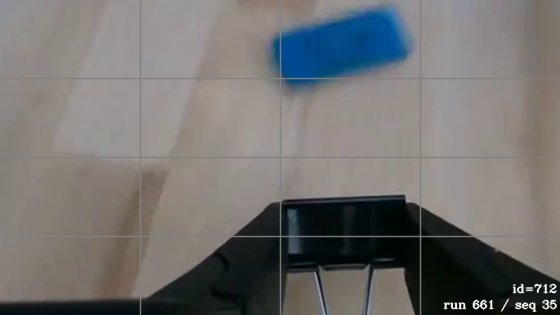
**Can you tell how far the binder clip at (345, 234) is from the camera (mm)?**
~99 mm.

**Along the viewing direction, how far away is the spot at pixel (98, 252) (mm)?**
~130 mm.

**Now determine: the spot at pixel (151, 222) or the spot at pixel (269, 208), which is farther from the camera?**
The spot at pixel (151, 222).

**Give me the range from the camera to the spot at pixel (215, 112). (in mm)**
~141 mm.

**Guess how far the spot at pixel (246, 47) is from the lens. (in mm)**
~148 mm.

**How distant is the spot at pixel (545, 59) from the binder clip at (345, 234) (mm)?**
~109 mm.

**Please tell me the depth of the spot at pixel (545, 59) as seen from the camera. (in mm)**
~138 mm.

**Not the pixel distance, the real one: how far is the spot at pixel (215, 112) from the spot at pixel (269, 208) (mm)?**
~53 mm.

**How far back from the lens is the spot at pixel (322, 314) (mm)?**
~118 mm.

